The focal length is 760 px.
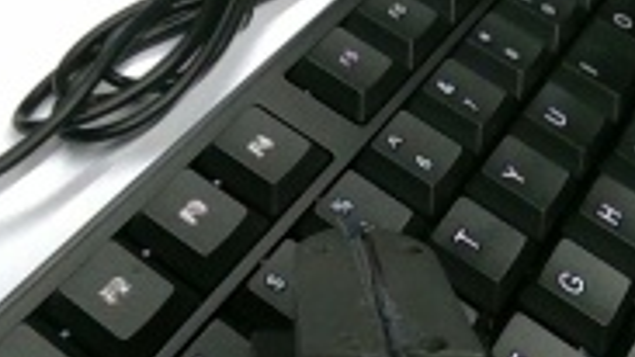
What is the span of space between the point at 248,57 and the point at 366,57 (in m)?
0.038

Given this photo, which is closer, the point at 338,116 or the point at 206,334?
the point at 206,334

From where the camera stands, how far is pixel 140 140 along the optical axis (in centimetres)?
16.1

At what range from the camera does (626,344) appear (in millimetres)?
130

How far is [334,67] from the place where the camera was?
151mm

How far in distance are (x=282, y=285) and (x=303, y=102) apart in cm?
4.3

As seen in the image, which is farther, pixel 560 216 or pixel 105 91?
pixel 105 91

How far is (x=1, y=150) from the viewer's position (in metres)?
0.155

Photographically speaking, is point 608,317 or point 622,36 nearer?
point 608,317

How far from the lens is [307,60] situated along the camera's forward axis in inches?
6.00

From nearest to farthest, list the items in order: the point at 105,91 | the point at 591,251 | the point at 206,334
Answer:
1. the point at 206,334
2. the point at 591,251
3. the point at 105,91

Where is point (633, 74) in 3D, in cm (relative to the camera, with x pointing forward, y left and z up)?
(16.7, -6.8, 2.2)

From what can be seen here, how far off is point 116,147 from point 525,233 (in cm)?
8.5

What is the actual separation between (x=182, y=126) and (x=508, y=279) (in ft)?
0.253

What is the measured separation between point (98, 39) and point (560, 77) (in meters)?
0.102

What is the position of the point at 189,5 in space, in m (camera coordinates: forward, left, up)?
(0.180, 0.030, 0.040)

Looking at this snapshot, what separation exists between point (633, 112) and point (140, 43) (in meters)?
0.109

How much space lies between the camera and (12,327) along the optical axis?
0.112 metres

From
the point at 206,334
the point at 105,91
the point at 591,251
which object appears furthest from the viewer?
the point at 105,91

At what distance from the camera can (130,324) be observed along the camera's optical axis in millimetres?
114

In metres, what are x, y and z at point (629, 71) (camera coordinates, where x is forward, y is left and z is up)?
(0.167, -0.067, 0.023)

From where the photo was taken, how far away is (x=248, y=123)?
14.0 cm

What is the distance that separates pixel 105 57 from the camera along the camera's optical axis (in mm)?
159
